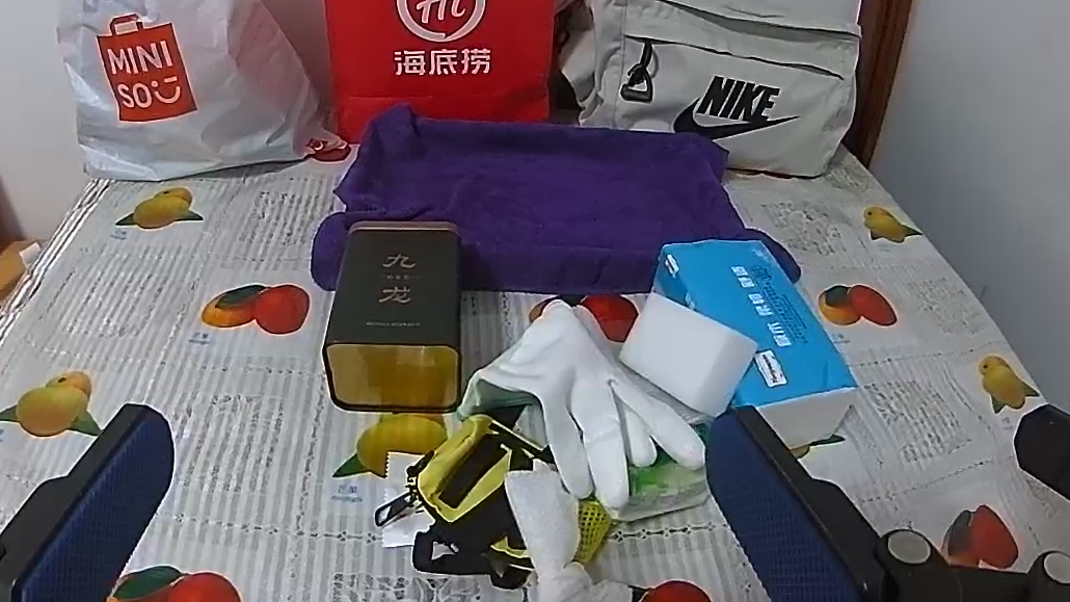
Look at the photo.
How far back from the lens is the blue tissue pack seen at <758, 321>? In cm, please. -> 36.9cm
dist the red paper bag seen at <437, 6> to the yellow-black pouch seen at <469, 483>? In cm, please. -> 44.2cm
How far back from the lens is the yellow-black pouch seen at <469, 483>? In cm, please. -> 32.2cm
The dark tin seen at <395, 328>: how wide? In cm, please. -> 7.8cm
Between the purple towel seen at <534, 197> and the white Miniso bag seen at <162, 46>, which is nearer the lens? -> The white Miniso bag
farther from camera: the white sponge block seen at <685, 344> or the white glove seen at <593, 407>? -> The white sponge block
